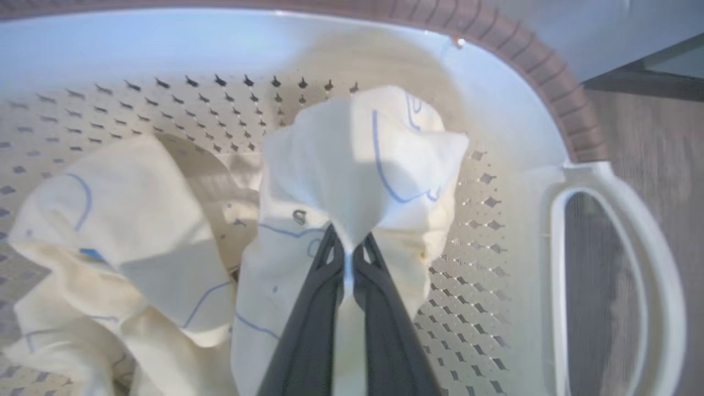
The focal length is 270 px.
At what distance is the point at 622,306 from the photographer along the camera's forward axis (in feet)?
1.068

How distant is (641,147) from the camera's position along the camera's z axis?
343 millimetres

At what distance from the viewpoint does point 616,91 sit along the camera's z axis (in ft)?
1.088

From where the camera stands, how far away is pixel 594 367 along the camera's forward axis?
311 mm

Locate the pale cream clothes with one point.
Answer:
(358, 165)

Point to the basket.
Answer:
[164,50]
